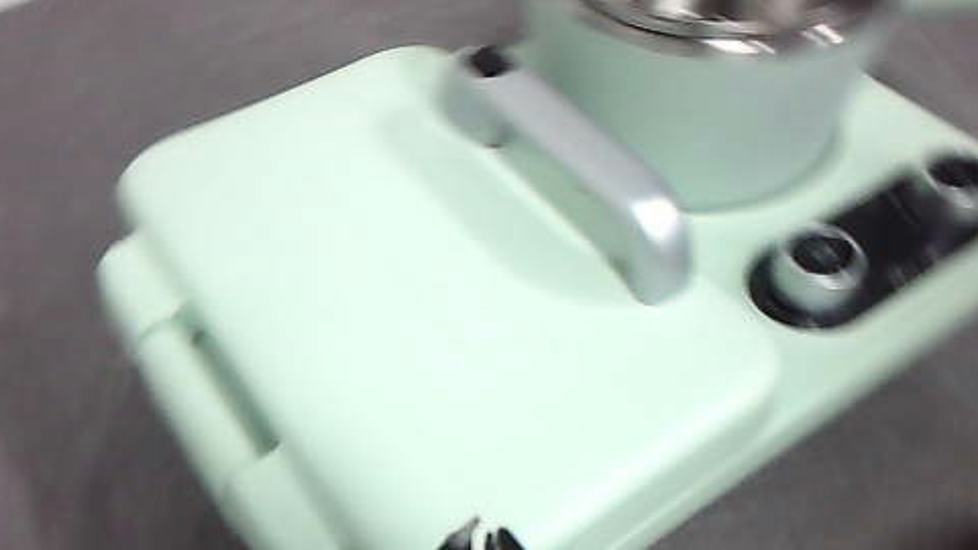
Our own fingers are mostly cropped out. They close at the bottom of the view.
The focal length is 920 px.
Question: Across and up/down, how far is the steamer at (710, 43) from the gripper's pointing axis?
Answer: Go 8.7 centimeters right and 5.4 centimeters up.

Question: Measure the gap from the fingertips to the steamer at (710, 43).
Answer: Distance is 27.4 centimeters.

